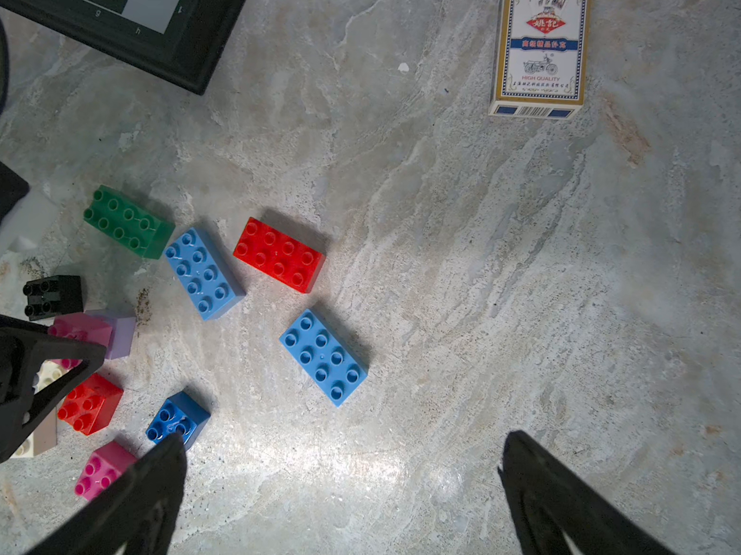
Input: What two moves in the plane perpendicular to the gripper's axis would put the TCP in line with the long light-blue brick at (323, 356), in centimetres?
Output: The sideways and vertical offset from the gripper's axis to the long light-blue brick at (323, 356) is 1.3 centimetres to the left and 6.9 centimetres down.
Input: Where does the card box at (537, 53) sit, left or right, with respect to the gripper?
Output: Right.
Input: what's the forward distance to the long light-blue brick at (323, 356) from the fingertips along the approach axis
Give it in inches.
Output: The long light-blue brick at (323, 356) is 4.6 inches ahead.
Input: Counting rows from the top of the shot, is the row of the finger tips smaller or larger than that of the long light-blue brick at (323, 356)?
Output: The row number is larger for the finger tips.
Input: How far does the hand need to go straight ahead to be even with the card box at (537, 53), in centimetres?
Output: Approx. 20.3 centimetres.
